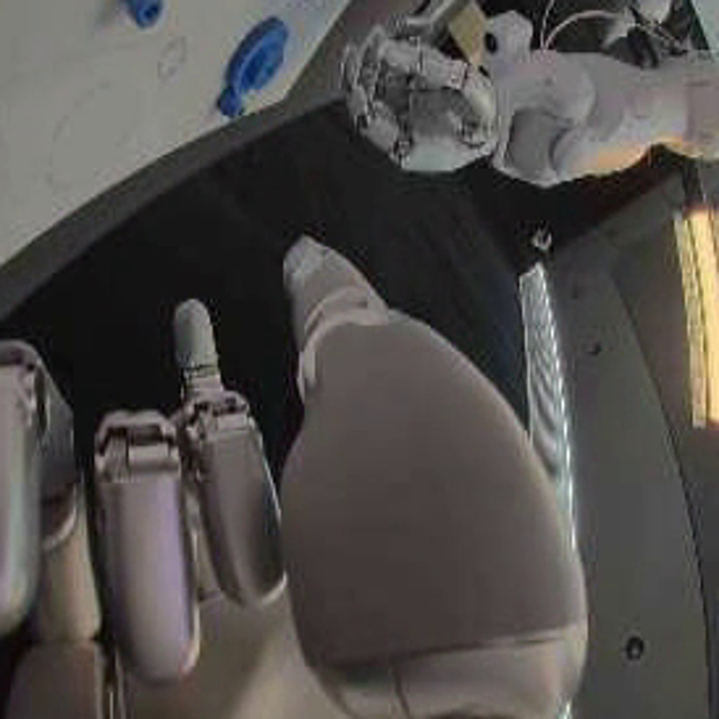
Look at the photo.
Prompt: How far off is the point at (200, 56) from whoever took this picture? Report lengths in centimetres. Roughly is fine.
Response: Somewhere near 19 centimetres.

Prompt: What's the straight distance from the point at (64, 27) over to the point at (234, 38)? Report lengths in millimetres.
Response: Around 147 millimetres.

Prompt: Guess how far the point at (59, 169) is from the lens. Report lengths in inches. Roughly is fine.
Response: Its depth is about 5 inches.

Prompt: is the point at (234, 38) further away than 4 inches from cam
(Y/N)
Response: Y

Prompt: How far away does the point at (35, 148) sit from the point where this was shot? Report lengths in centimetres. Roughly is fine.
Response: Around 11 centimetres.

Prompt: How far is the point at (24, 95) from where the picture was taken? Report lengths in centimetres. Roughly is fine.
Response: About 9 centimetres from the camera.

